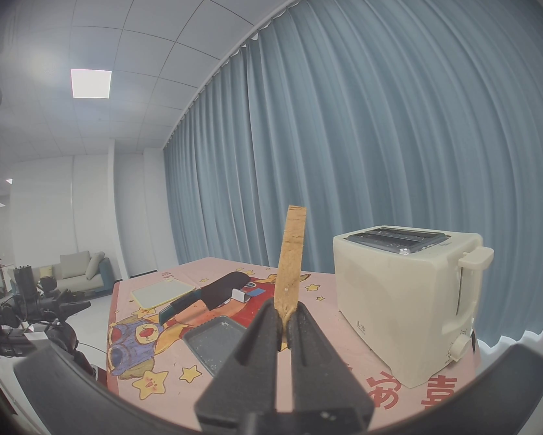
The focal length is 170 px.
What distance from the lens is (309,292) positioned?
41.6cm

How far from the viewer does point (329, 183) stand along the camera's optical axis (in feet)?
3.143

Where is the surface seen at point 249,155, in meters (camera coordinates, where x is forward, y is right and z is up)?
(1.388, -0.194, 0.526)

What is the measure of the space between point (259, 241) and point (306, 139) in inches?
34.35

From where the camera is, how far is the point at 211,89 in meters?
1.819

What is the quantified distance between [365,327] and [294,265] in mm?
217

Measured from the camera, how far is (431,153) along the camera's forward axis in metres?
0.574

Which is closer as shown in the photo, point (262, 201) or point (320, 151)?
point (320, 151)

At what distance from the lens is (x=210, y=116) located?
184.9 cm

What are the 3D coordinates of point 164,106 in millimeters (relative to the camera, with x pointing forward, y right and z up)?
(2145, -1738, 1745)

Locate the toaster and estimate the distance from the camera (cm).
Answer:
(403, 296), 13.3 cm

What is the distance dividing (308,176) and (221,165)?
110.3 cm

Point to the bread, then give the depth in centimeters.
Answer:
(290, 258), 8.9 centimeters

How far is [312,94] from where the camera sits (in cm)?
93.0

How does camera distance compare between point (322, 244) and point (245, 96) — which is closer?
point (322, 244)

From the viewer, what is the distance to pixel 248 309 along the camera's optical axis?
38.5 cm

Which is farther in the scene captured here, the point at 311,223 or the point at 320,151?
the point at 311,223

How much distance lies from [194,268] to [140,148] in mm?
3973

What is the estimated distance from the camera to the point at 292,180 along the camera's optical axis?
118.1cm
